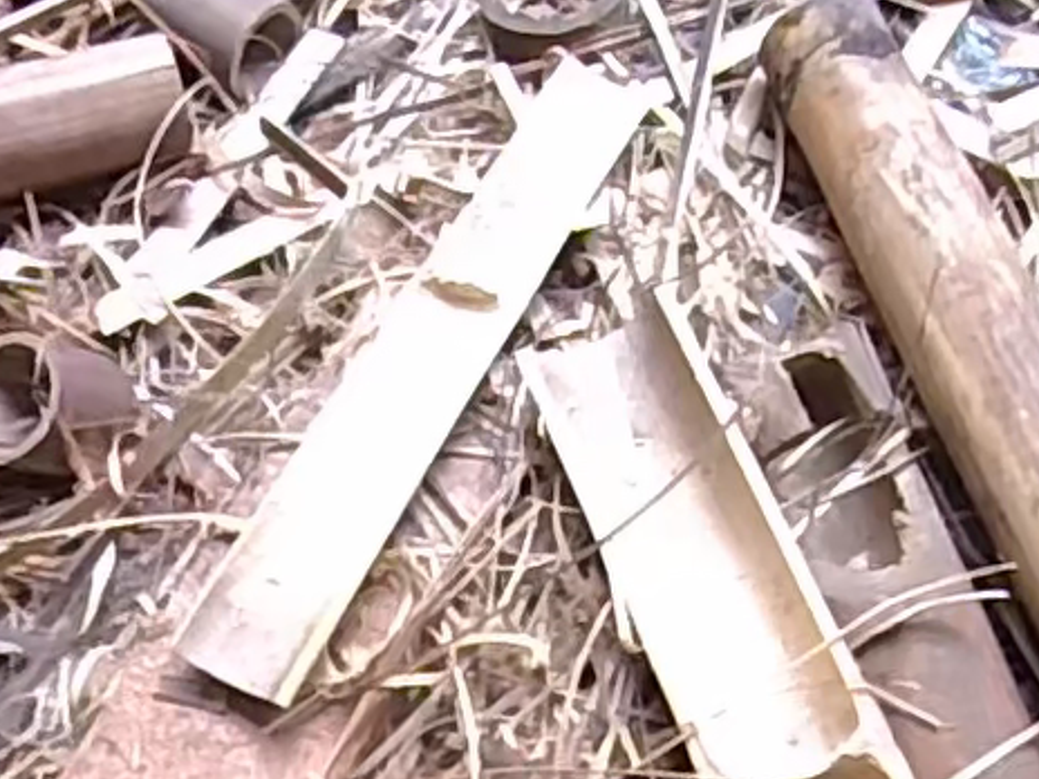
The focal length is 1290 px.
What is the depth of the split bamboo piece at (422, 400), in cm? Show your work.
Edges: (603, 72), (219, 683)
Real size ~ 37.1 cm
Size in the image = sqrt((603 - 219)**2 + (683 - 72)**2) = 722 px
Depth = focal length * real size / size in the image = 1290 * 37.1 / 722 = 66.3 cm
